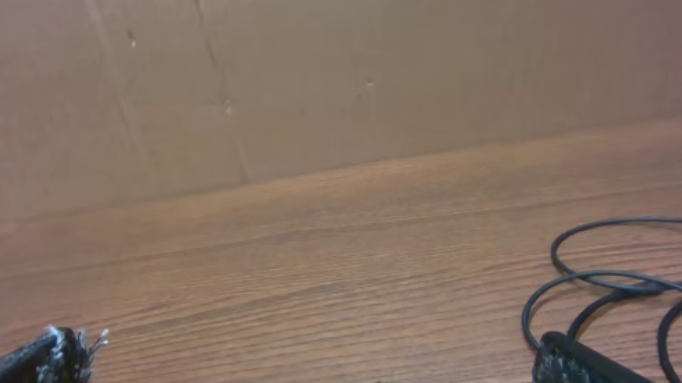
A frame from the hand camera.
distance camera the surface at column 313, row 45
569 mm
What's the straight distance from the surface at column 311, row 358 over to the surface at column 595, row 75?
503 mm
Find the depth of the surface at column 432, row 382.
300 mm
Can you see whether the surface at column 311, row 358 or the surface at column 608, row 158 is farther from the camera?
the surface at column 608, row 158
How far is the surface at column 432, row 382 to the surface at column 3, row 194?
698 mm
